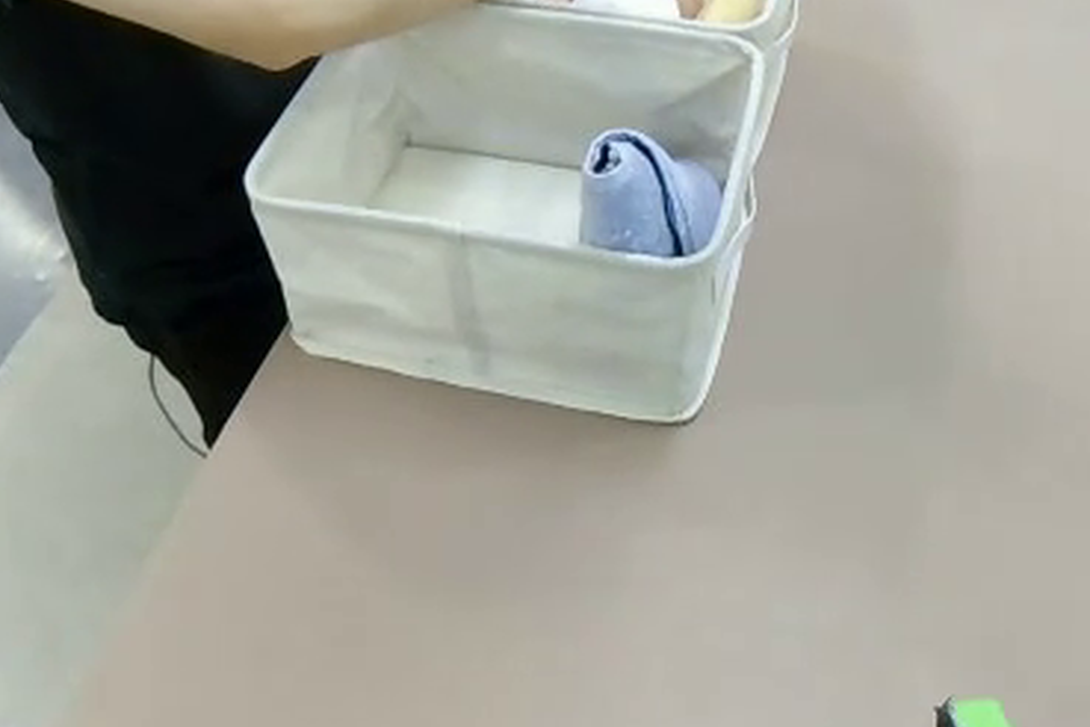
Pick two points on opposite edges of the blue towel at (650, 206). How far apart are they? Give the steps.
Real size ≈ 5.9 cm
Endpoints: (646, 252), (658, 143)
Apparent size = √((658 - 646)² + (252 - 143)²) = 110 px
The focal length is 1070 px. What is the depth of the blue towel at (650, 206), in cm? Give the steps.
Distance from the camera = focal length · real size / apparent size = 1070 · 5.9 / 110 = 57.4 cm
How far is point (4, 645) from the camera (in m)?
1.539
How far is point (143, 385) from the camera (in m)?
1.814
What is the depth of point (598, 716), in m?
0.564
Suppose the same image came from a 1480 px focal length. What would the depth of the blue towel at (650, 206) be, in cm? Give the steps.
Distance from the camera = focal length · real size / apparent size = 1480 · 5.9 / 110 = 79.4 cm
